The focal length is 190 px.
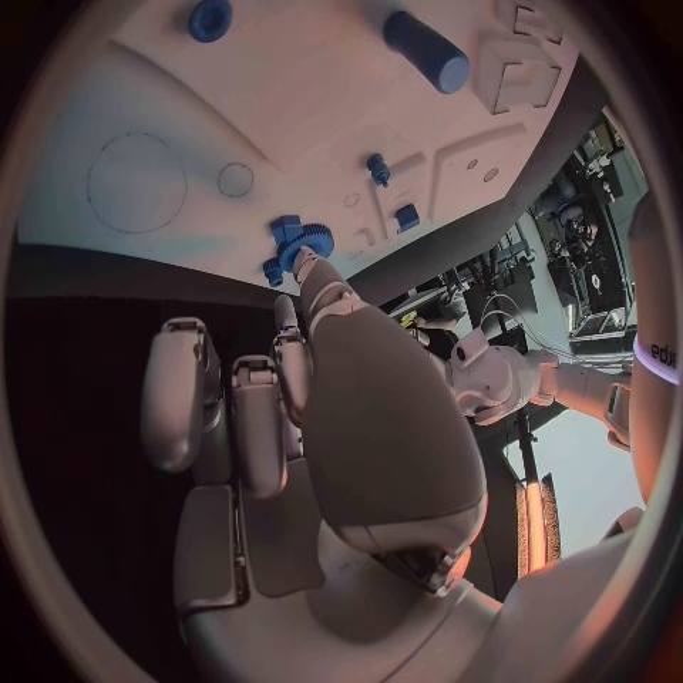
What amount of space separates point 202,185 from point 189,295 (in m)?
0.13

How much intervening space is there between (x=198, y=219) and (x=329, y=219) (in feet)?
0.38

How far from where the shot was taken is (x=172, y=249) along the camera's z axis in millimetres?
112

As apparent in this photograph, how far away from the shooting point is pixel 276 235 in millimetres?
152

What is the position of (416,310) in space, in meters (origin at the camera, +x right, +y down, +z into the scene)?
(0.722, -0.225, 1.650)

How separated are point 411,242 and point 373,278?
0.380 feet

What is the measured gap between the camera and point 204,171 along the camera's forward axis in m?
0.08

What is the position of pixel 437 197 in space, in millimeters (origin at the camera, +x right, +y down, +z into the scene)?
(113, -131, 175)

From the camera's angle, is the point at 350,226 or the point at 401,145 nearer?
the point at 401,145

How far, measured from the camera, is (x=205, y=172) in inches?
3.16

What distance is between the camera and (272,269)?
0.619ft

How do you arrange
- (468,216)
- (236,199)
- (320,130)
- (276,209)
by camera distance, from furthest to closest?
(468,216), (276,209), (236,199), (320,130)

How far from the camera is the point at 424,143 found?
0.11 m

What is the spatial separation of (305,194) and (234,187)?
0.182 feet

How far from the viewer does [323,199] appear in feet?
0.48

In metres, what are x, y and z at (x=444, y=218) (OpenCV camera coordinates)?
(0.158, -0.145, 0.233)

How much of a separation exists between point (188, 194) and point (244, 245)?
0.07 meters

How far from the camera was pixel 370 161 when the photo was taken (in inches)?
4.74

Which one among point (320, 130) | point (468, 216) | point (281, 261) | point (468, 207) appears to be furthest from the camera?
point (468, 216)

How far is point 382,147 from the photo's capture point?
112mm

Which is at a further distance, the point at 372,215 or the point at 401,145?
the point at 372,215

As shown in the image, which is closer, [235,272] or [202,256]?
[202,256]

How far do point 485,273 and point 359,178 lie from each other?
0.81 m
